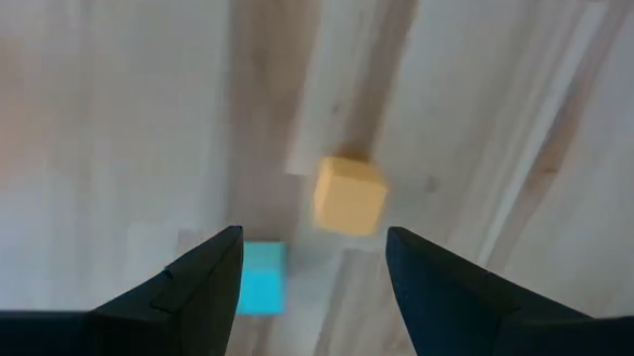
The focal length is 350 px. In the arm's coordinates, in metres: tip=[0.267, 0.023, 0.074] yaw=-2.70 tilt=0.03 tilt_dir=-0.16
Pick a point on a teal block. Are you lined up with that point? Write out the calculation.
Teal block: at (263, 277)
Spot straight below the gripper: (311, 163)
Error right in the image ≈ -0.025 m
Error up in the image ≈ -0.053 m
Image right, in the arm's axes = (cos(yaw), sin(yaw)) = (cos(-2.70), sin(-2.70)) = (-0.904, -0.427)
Image up, in the arm's axes = (-sin(yaw), cos(yaw)) = (0.427, -0.904)
Move = error right * image right + error up * image up = -0.025 * (-0.904, -0.427) + (-0.053) * (0.427, -0.904) = (0.000, 0.059) m
Target = tip + move = (0.267, 0.023) + (0.000, 0.059) = (0.267, 0.082) m
Distance to move = sqrt(0.000^2 + 0.059^2) = 0.059 m
Lined up (within 0.02 m)? 0.059 >= 0.02, so no
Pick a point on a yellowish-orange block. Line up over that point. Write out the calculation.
Yellowish-orange block: at (350, 194)
Spot straight below the gripper: (311, 163)
Error right in the image ≈ 0.018 m
Error up in the image ≈ -0.007 m
Image right, in the arm's axes = (cos(yaw), sin(yaw)) = (cos(-2.70), sin(-2.70)) = (-0.904, -0.427)
Image up, in the arm's axes = (-sin(yaw), cos(yaw)) = (0.427, -0.904)
Move = error right * image right + error up * image up = 0.018 * (-0.904, -0.427) + (-0.007) * (0.427, -0.904) = (-0.019, -0.001) m
Target = tip + move = (0.267, 0.023) + (-0.019, -0.001) = (0.248, 0.022) m
Distance to move = sqrt((-0.019)^2 + (-0.001)^2) = 0.019 m
Lined up already (within 0.02 m)? 0.019 < 0.02, so yes
